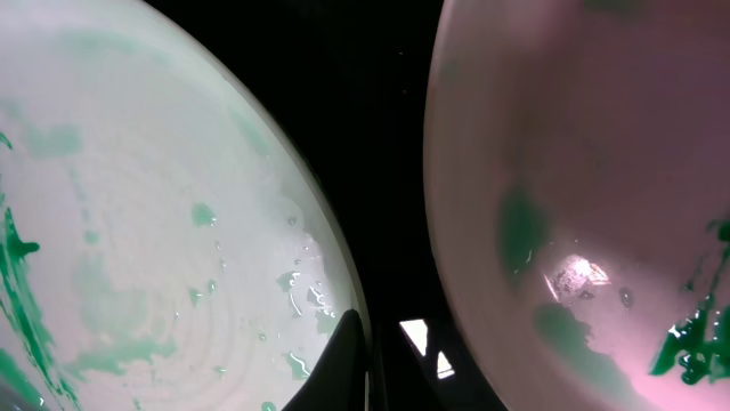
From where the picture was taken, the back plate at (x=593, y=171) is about 74 mm away.
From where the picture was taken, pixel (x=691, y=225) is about 72 mm away.
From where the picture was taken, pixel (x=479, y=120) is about 75 mm away.
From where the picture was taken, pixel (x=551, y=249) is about 80 mm away.
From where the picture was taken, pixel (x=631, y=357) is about 82 mm away.
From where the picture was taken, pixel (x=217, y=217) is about 99 mm away.
